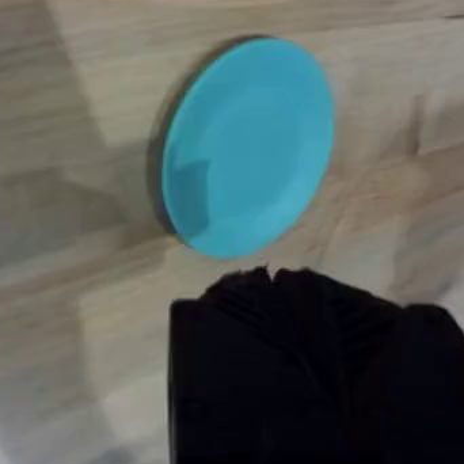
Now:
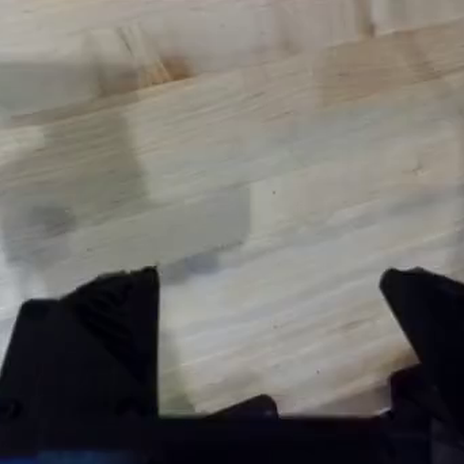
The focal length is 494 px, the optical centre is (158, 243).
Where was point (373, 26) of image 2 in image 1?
[418, 145]
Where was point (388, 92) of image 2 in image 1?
[409, 213]
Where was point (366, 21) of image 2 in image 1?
[415, 139]
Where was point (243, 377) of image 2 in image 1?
out of view
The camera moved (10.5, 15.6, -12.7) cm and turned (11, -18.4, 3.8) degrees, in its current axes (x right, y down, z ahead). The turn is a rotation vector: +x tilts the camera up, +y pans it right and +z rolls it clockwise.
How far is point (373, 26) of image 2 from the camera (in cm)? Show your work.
Match in image 1: (418, 145)
Lens distortion: small
Without the rotation = (418, 145) rotated by (-11, 18.4, -3.8) degrees = (654, 202)
Shift in x = 654 - 373 = 281 px
Pixels from centre = 654 - 158 = 496 px
Depth = (focal length · move right - pixels from centre · move ahead) / shift = (494 · 10.5 - 496 · (-12.7)) / 281 = (5187 - (-6299.2)) / 281 = 11486.2 / 281 = 40.9 cm
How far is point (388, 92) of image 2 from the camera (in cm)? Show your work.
Match in image 1: (409, 213)
Lens distortion: small
Without the rotation = (409, 213) rotated by (-11, 18.4, -3.8) degrees = (660, 286)
Shift in x = 660 - 388 = 272 px
Pixels from centre = 660 - 158 = 502 px
Depth = (focal length · move right - pixels from centre · move ahead) / shift = (494 · 10.5 - 502 · (-12.7)) / 272 = (5187 - (-6375.4)) / 272 = 11562.4 / 272 = 42.5 cm
